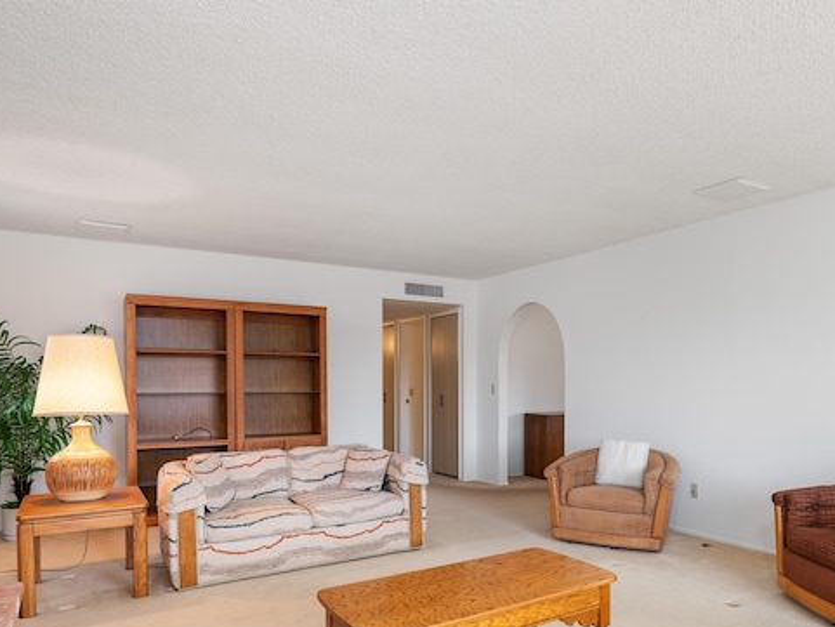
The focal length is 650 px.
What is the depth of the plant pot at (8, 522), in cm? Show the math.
Edge pixels: (9, 507), (8, 541)
Physical size: about 26.3 cm
Size in pixels = sqrt((9 - 8)^2 + (541 - 507)^2) = 34 px
Depth = focal length * physical size / size in pixels = 650 * 26.3 / 34 = 502.8 cm
